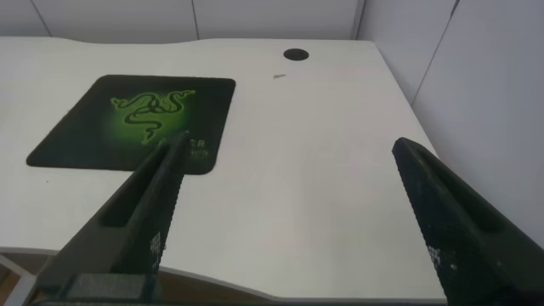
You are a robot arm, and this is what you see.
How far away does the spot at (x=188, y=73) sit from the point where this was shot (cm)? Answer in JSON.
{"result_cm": 57}

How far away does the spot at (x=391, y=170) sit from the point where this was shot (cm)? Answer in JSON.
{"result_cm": 39}

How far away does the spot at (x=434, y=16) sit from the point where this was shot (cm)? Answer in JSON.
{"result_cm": 45}

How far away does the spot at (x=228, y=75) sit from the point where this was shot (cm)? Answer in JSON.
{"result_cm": 57}

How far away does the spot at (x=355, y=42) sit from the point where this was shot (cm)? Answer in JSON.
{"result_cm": 69}

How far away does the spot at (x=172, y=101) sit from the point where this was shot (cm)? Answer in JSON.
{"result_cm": 50}

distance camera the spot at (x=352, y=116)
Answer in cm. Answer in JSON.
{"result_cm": 48}

